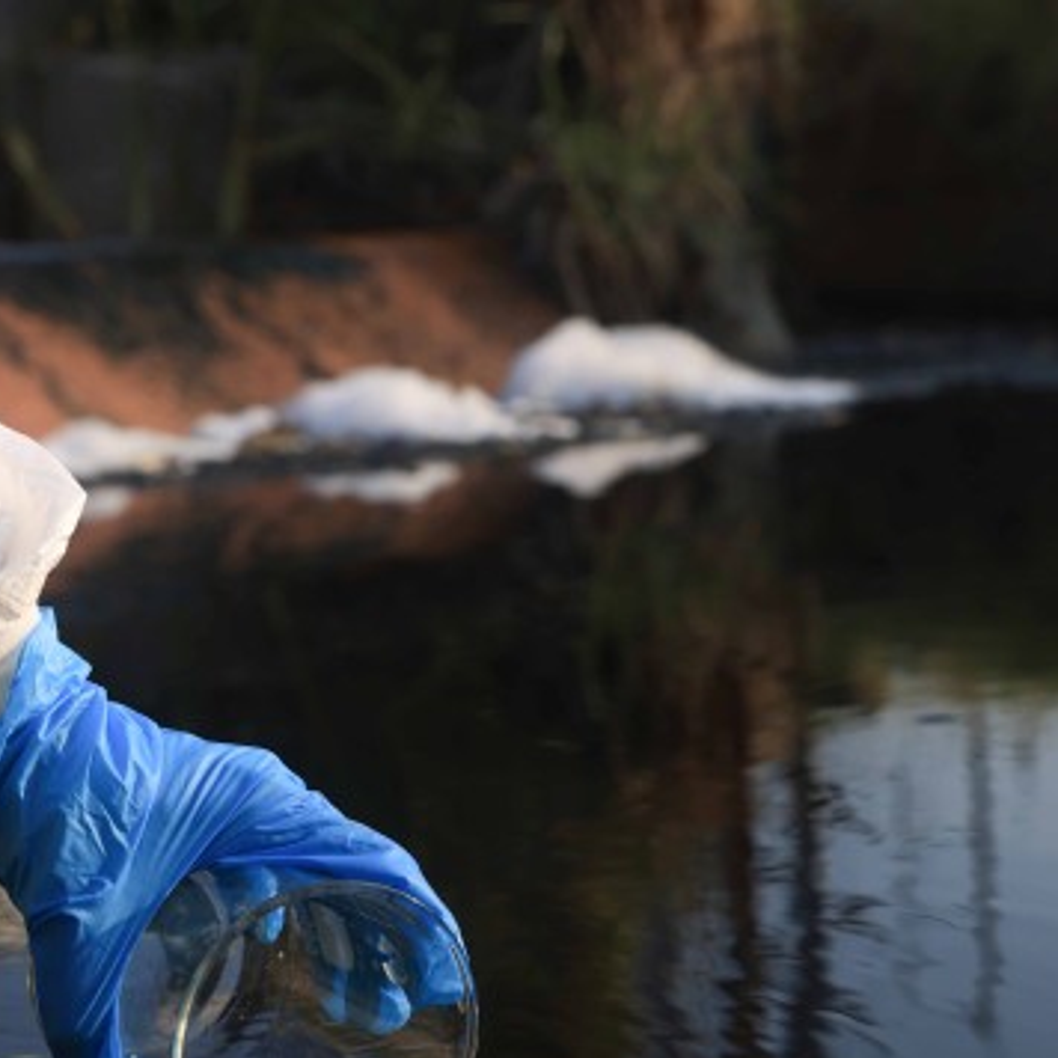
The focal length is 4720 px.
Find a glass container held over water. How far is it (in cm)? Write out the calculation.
Pixel: (298, 1026)
Opposite edges: (123, 1011), (476, 1038)
Size in the image = √((476 − 123)² + (1038 − 1011)²) = 354 px
Actual size ≈ 9.5 cm
Depth = focal length × actual size / size in the image = 4720 × 9.5 / 354 = 126.7 cm
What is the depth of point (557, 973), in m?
1.399
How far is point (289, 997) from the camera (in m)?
1.278
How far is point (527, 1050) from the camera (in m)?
1.328
